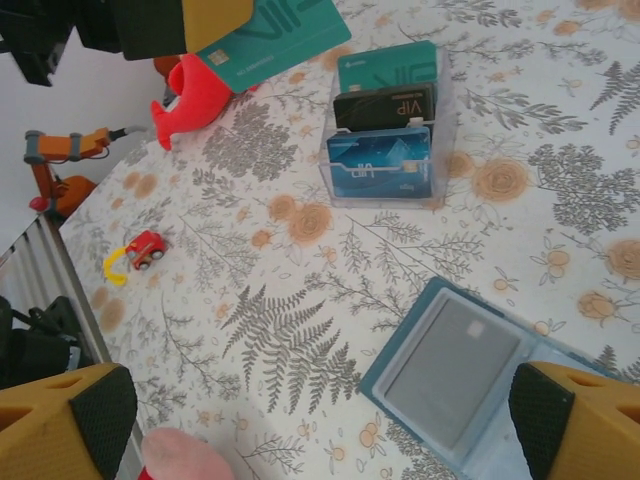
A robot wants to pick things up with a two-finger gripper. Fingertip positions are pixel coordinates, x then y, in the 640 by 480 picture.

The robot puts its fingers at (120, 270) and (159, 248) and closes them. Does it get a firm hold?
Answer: No

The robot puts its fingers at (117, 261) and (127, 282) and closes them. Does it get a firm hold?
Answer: Yes

